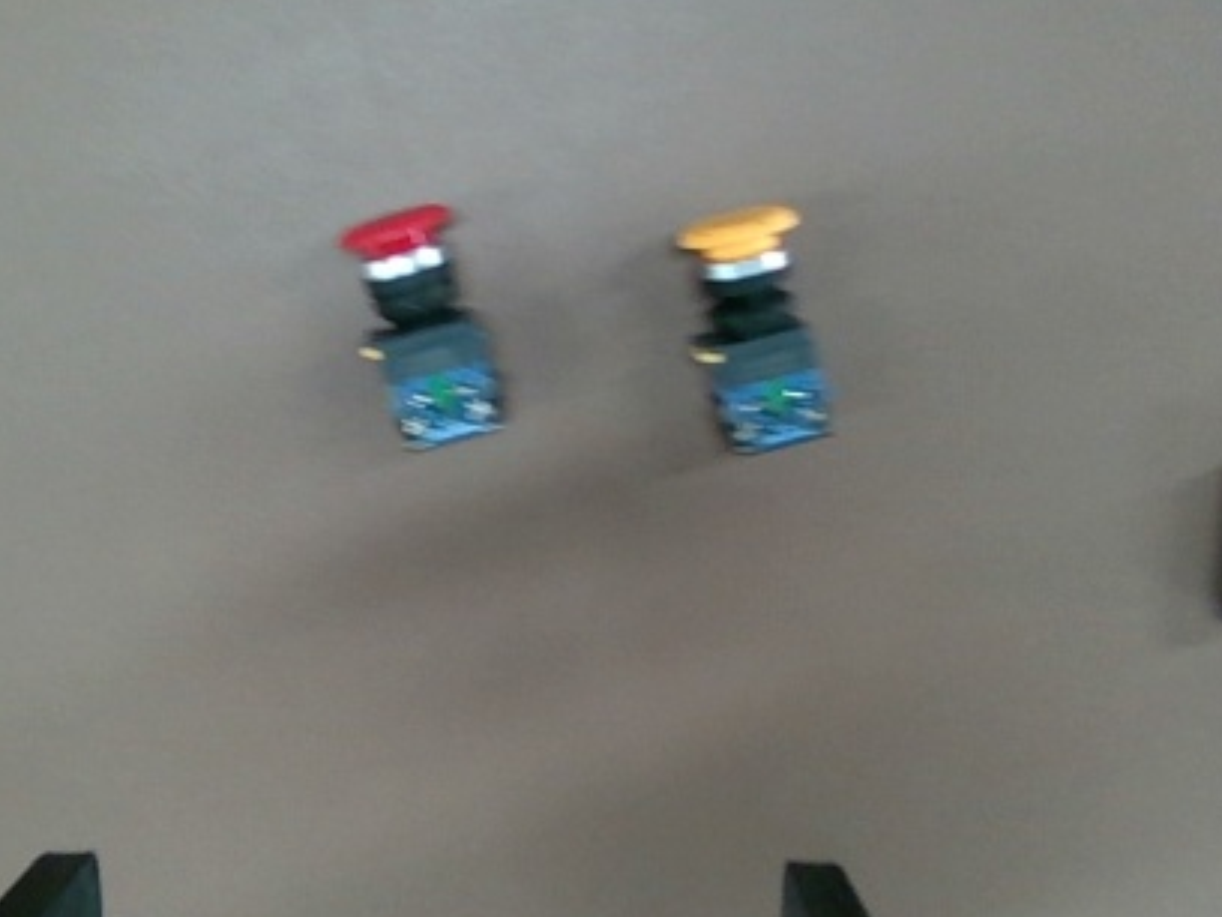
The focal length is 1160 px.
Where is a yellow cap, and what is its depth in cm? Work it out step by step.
Location: (732, 238)
Opposite edges: (688, 248), (799, 220)
Size in the image = sqrt((799 - 688)^2 + (248 - 220)^2) = 114 px
True size ≈ 3.7 cm
Depth = focal length * true size / size in the image = 1160 * 3.7 / 114 = 37.6 cm
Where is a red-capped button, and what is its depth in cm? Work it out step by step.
Location: (405, 232)
Opposite edges: (347, 247), (450, 218)
Size in the image = sqrt((450 - 347)^2 + (247 - 218)^2) = 107 px
True size ≈ 3.5 cm
Depth = focal length * true size / size in the image = 1160 * 3.5 / 107 = 37.9 cm
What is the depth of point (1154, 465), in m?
0.432
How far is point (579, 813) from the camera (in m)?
0.463
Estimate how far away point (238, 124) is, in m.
0.395
